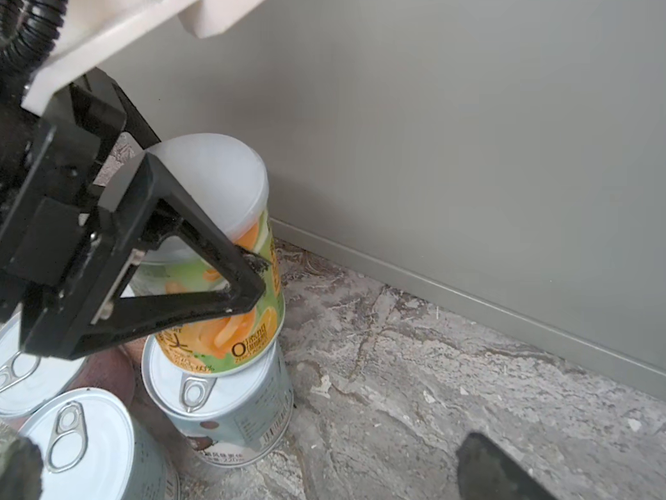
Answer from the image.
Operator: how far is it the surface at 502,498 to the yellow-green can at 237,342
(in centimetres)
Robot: 13.1 centimetres
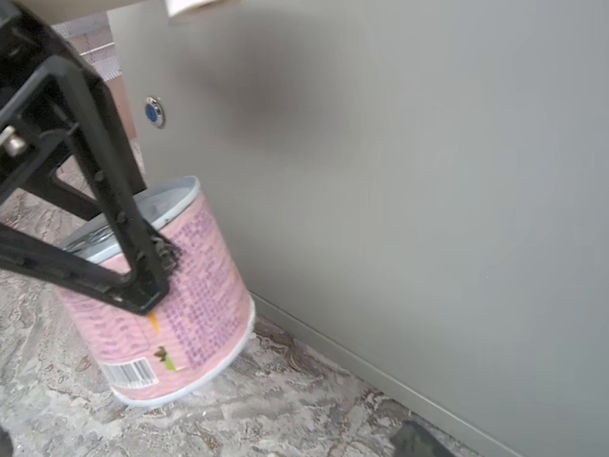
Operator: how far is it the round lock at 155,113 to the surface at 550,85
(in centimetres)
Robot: 27.2 centimetres
